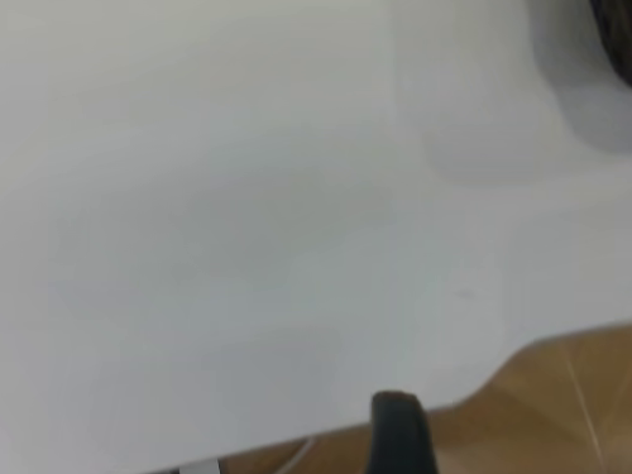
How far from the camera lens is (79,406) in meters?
0.447

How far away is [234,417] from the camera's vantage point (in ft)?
1.456

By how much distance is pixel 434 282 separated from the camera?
0.468m

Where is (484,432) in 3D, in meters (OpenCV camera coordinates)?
(0.257, 0.299, 1.178)

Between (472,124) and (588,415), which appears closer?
(472,124)

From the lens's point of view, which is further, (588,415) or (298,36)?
(588,415)

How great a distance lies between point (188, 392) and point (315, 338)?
8.1 centimetres

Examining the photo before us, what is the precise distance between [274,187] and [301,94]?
66 mm

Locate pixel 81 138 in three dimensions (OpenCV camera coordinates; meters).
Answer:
(-0.150, -0.063, 0.497)

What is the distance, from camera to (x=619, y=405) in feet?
3.896

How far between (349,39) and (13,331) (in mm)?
281

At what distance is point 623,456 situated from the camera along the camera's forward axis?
117.0 cm

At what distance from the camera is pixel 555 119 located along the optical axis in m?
0.499

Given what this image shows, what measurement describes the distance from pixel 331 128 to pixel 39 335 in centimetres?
22.1

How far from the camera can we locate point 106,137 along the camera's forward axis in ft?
1.632

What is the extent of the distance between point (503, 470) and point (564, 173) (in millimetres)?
793

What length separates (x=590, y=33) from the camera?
51.6 centimetres

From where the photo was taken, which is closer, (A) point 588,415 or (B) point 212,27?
(B) point 212,27

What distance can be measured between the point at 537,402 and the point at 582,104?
0.783 m

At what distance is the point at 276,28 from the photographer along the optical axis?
52.0 cm

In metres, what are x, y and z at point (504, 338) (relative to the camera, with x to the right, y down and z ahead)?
(0.111, 0.060, 0.456)
